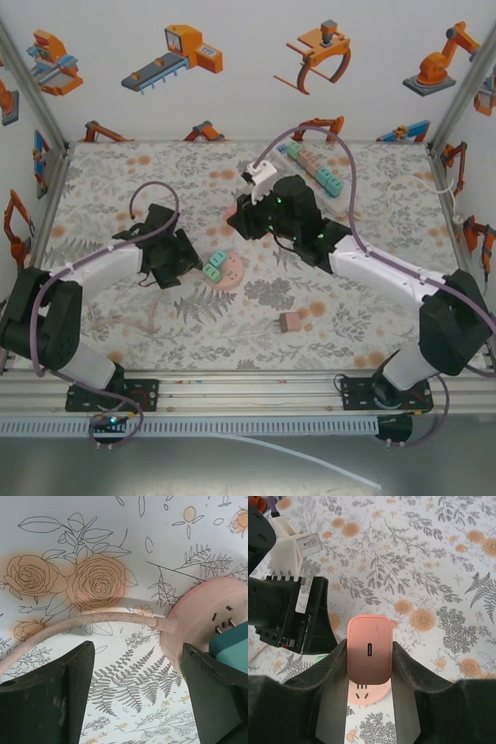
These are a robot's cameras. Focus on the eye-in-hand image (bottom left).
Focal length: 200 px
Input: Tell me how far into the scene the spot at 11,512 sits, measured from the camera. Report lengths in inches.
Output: About 4.1 in from the camera.
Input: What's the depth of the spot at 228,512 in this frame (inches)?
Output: It's 5.5 in away.
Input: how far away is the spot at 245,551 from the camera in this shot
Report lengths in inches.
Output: 6.4 in, roughly.
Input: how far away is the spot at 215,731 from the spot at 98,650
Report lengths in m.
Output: Just about 0.110 m.
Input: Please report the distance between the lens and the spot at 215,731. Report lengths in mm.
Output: I'd say 82 mm.
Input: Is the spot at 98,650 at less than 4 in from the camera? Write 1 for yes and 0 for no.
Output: 0
